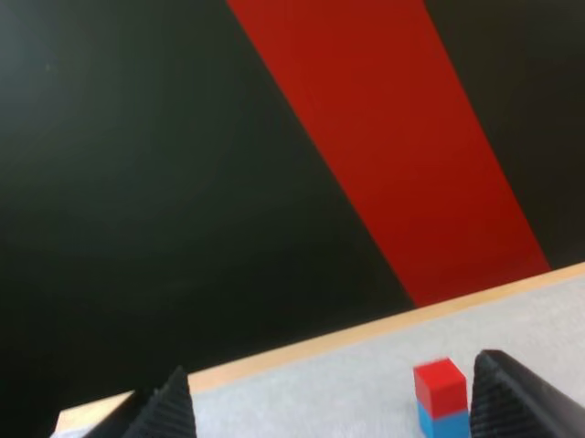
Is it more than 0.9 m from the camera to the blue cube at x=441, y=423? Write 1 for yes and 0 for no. 0
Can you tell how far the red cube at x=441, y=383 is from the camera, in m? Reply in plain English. The distance from the camera to the red cube at x=441, y=383 comes out to 0.547 m.
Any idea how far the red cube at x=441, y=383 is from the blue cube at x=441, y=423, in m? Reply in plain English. From the red cube at x=441, y=383 to the blue cube at x=441, y=423 it is 0.047 m.
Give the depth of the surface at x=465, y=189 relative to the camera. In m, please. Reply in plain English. Relative to the camera, the surface at x=465, y=189 sits at a depth of 1.115 m.
